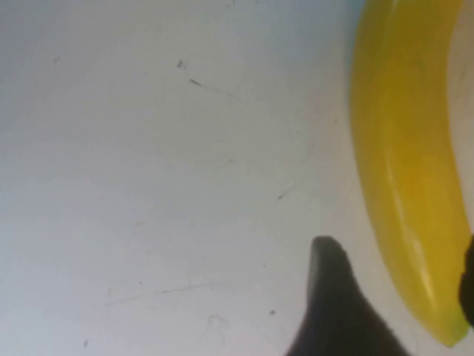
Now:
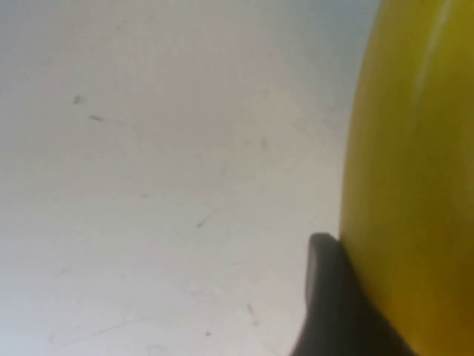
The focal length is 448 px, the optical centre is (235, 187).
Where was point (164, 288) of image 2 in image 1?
[234, 257]
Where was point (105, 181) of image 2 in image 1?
[193, 143]
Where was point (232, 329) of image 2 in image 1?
[297, 307]
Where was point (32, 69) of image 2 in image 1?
[144, 31]
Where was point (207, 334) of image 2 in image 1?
[273, 312]
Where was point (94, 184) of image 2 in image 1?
[182, 145]
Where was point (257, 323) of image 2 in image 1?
hidden
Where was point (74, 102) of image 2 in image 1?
[177, 66]
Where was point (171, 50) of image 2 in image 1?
[276, 29]
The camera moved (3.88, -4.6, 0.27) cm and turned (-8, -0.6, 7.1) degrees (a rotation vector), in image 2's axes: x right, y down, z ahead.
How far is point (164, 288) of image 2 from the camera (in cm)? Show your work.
Match in image 1: (234, 257)
Lens distortion: small
Without the rotation = (234, 257) rotated by (8, 0.6, -7.1) degrees = (243, 193)
Parallax in y = 193 − 288 = -95 px
Pixels from centre = 193 − 187 = 6 px
Depth = (focal length × move down − pixels from centre × move ahead) ÷ parallax = (448 × (-4.6) − 6 × 0.27) ÷ (-95) = (-2060.8 − 1.62) ÷ (-95) = -2062.42 ÷ (-95) = 21.7 cm
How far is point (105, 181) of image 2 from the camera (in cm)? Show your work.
Match in image 1: (193, 143)
Lens distortion: small
Without the rotation = (193, 143) rotated by (8, 0.6, -7.1) degrees = (188, 84)
Parallax in y = 84 − 181 = -97 px
Pixels from centre = 84 − 187 = -103 px
Depth = (focal length × move down − pixels from centre × move ahead) ÷ parallax = (448 × (-4.6) − (-103) × 0.27) ÷ (-97) = (-2060.8 − (-27.81)) ÷ (-97) = -2032.99 ÷ (-97) = 21.0 cm
